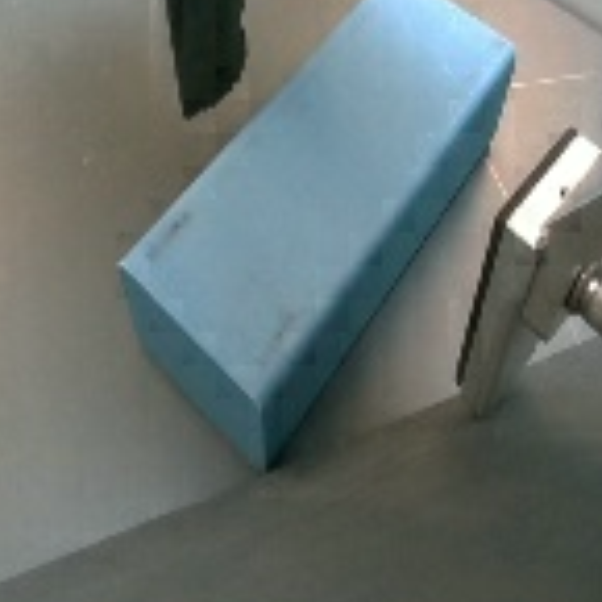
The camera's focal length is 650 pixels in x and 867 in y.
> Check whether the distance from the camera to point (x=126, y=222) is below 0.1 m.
no
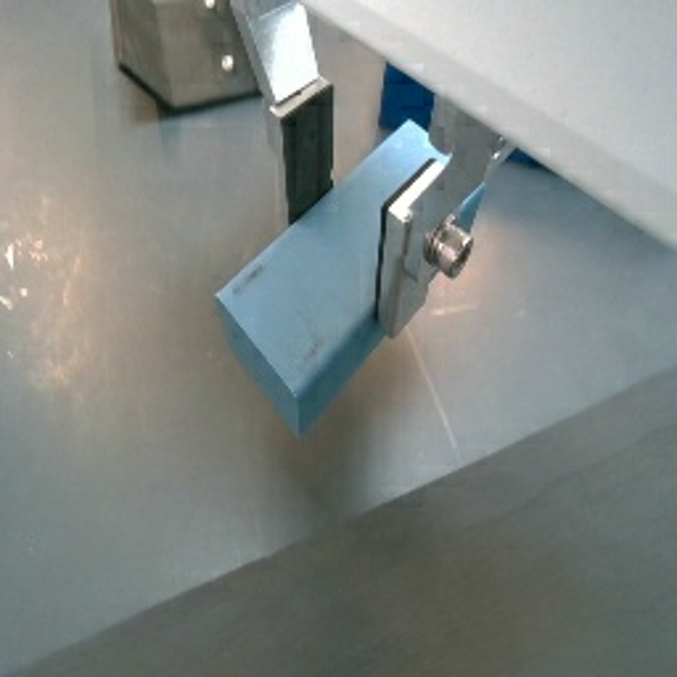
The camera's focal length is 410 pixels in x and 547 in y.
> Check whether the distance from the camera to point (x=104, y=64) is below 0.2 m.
no
